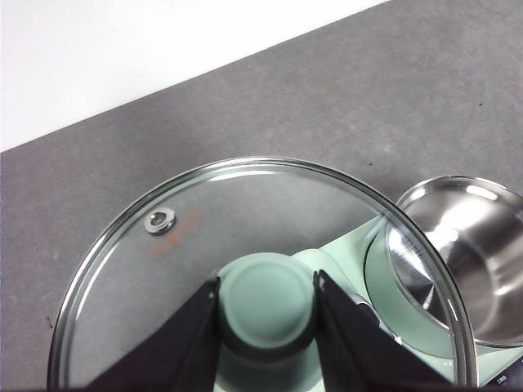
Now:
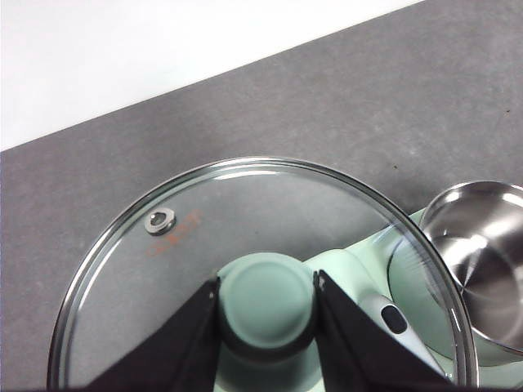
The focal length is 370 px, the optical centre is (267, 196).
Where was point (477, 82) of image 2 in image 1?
[450, 77]
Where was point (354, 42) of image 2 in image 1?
[327, 41]
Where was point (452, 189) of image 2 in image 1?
[419, 186]
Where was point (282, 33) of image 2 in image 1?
[254, 34]
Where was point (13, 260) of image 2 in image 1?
out of view
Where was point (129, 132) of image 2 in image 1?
[102, 139]
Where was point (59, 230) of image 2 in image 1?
[32, 242]
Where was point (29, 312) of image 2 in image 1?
[4, 326]
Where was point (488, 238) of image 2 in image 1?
[459, 231]
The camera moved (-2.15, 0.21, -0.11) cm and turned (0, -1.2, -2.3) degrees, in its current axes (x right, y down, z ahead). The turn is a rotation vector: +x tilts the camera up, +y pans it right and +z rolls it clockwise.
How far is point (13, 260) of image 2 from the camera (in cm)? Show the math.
Match in image 1: out of view, so can't triangulate
Depth by eye ≈ 46.1 cm
